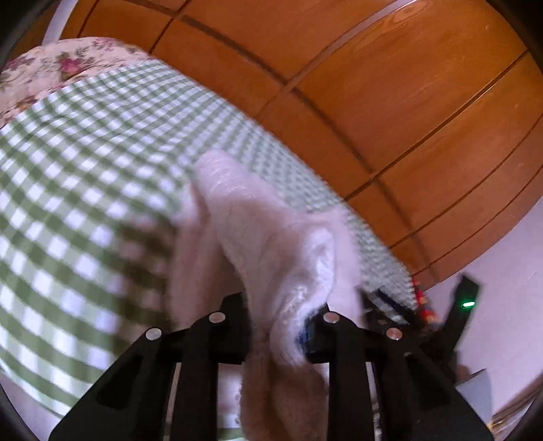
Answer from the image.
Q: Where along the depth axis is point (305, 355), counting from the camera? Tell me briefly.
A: I'd say 69 mm.
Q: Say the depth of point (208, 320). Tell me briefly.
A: Approximately 77 mm.
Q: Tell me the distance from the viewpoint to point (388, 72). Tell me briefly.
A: Around 368 mm.
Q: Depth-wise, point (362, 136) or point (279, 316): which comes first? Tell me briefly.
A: Point (279, 316) is closer to the camera.
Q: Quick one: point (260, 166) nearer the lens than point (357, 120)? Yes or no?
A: Yes
